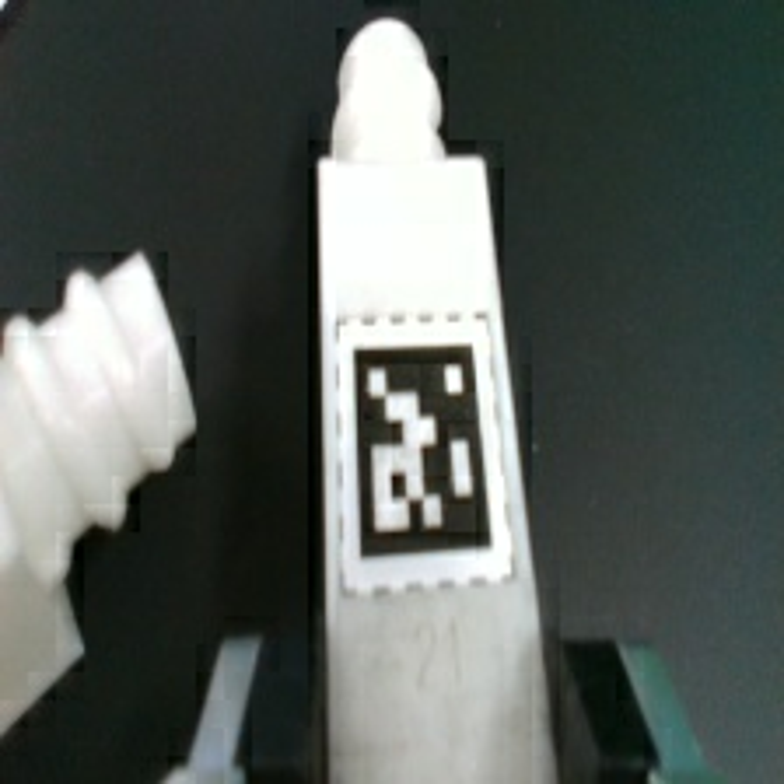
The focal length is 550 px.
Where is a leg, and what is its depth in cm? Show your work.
Pixel: (421, 246)
Edges: (323, 403), (509, 399)
Size in pixels = √((509 − 323)² + (403 − 399)²) = 186 px
Physical size ≈ 2.7 cm
Distance = focal length × physical size ÷ size in pixels = 550 × 2.7 ÷ 186 = 8.0 cm
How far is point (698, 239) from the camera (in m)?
0.154
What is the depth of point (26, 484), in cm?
7.9
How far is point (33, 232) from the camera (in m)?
0.114
